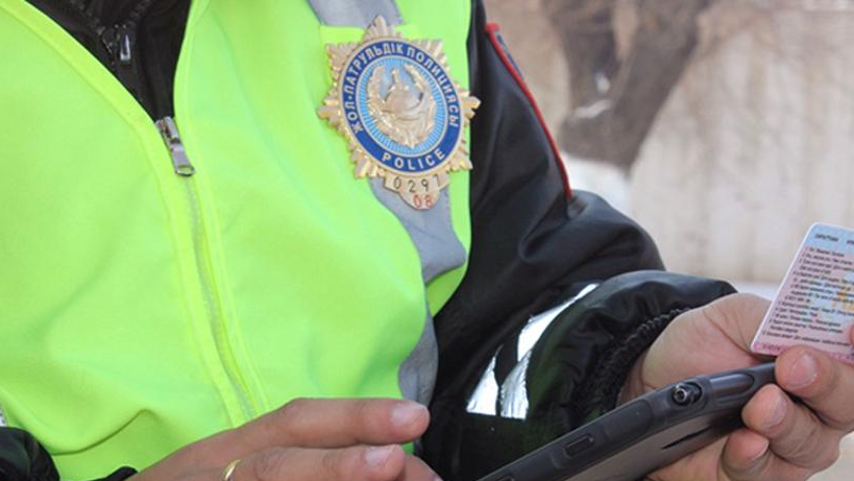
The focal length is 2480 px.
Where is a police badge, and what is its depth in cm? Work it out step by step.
Position in the image: (400, 111)
Edge pixels: (363, 37), (438, 200)
Span in the image = √((438 - 363)² + (200 - 37)²) = 179 px
Physical span ≈ 8.9 cm
Depth = focal length × physical span / span in the image = 2480 × 8.9 / 179 = 123.3 cm
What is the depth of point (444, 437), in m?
1.263
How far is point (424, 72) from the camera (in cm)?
123.6
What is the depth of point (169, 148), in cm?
110.9
